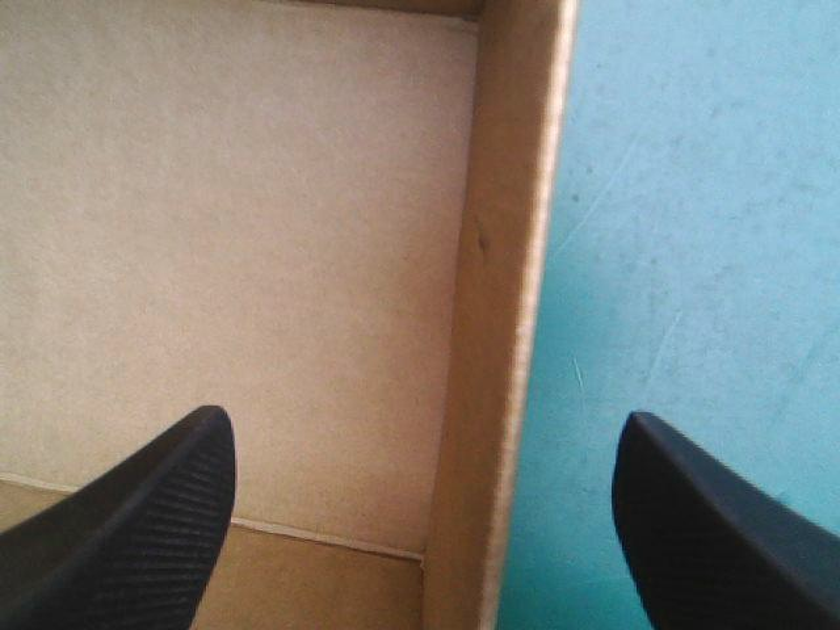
[INFO] the box at x=276, y=206 lateral side: Left.
[INFO] gripper-frame vertical shift to the box at x=276, y=206: 2.1 centimeters up.
[INFO] axial distance tip to the box at x=276, y=206: 10.8 centimeters.
